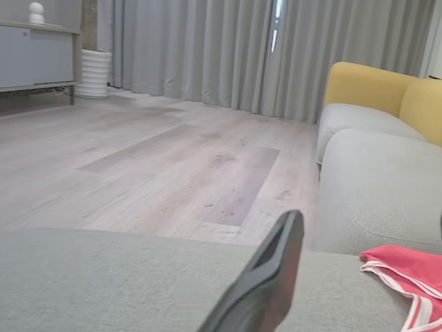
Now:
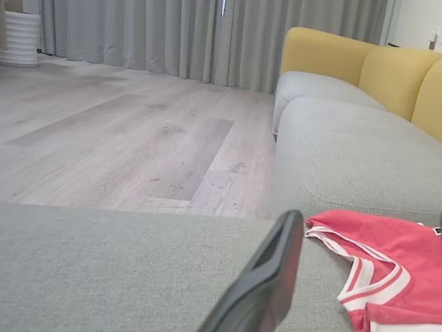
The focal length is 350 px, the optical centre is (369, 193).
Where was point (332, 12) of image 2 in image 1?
[374, 47]
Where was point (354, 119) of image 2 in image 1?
[397, 151]
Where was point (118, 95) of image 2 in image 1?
[176, 125]
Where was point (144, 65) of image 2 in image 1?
[199, 97]
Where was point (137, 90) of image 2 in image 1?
[193, 120]
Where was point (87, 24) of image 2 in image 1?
[152, 60]
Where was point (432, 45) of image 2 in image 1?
out of view
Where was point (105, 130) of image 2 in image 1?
[165, 158]
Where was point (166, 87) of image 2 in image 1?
[218, 118]
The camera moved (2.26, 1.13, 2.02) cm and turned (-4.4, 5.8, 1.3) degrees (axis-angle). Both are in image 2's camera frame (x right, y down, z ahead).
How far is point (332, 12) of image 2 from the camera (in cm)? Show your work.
In image 1: (374, 47)
Lens distortion: small
With the camera's turn undone = (374, 47) rotated by (4.4, -5.8, -1.3) degrees = (334, 14)
Shift in x = 334 − 332 = 2 px, too small to triangulate
Depth ≈ 330.9 cm
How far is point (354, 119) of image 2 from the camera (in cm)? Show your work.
In image 1: (397, 151)
Lens distortion: small
With the camera's turn undone = (397, 151) rotated by (4.4, -5.8, -1.3) degrees = (360, 123)
Shift in x = 360 − 354 = 6 px, too small to triangulate
Depth ≈ 117.2 cm
